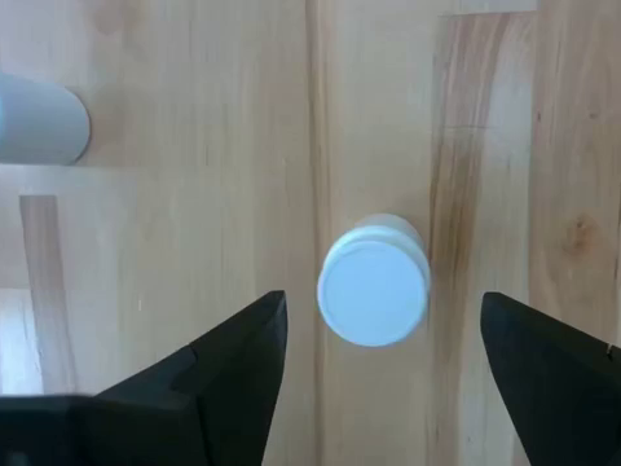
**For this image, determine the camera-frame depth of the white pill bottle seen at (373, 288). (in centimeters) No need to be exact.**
approx. 13 centimeters

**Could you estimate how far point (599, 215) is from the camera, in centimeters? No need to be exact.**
approx. 18 centimeters

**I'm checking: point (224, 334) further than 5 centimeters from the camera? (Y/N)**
Y

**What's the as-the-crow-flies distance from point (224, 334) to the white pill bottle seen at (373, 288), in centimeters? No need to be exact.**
approx. 7 centimeters

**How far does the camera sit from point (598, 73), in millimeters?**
approx. 171 millimeters

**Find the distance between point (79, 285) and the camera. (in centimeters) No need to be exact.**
approx. 24 centimeters

